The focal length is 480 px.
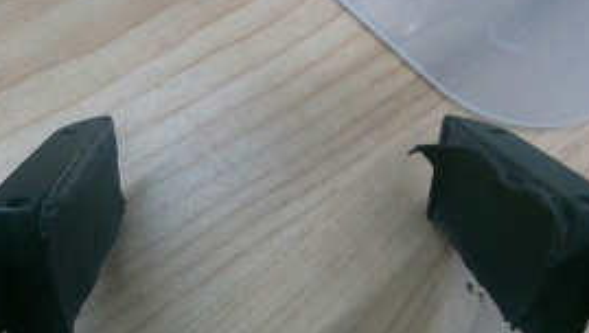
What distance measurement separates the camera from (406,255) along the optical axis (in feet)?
0.351

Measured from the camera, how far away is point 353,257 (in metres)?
0.105

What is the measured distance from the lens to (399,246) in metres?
0.108

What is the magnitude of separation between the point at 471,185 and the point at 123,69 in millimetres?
85

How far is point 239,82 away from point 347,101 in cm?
2.7

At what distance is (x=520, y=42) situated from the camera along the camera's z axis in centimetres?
13.5

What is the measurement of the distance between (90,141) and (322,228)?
53mm

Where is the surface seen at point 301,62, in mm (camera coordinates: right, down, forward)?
(1, -27, 124)

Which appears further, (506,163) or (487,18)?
(487,18)

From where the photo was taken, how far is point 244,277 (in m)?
0.101

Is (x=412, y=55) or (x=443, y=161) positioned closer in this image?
(x=443, y=161)

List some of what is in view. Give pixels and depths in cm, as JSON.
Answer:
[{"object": "box", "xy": [524, 20], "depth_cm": 13.8}]

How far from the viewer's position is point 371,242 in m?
0.107

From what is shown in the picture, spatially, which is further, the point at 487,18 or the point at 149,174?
the point at 487,18

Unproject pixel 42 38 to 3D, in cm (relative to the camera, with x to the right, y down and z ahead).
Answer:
(-6.7, -3.4, 11.8)

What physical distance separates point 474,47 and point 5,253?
0.121 m

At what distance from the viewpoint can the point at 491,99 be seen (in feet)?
0.413

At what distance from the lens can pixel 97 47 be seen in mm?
119
